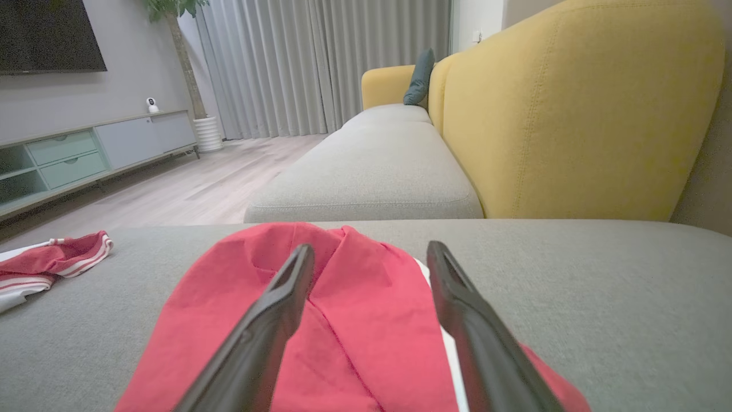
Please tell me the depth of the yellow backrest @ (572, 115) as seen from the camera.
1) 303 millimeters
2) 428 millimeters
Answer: 2)
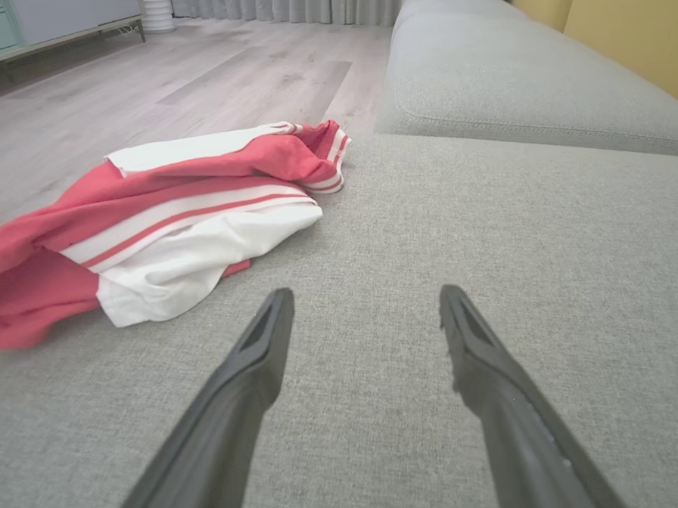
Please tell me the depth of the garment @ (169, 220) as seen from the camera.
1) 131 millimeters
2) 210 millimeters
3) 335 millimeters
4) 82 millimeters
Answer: 2)
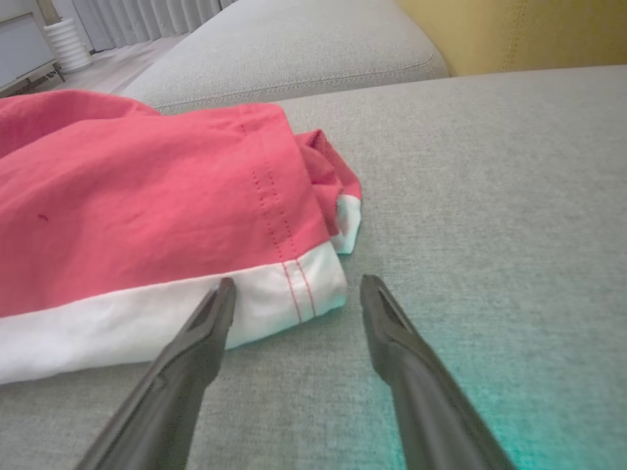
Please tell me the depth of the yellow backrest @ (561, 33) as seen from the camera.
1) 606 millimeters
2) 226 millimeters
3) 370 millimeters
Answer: 3)
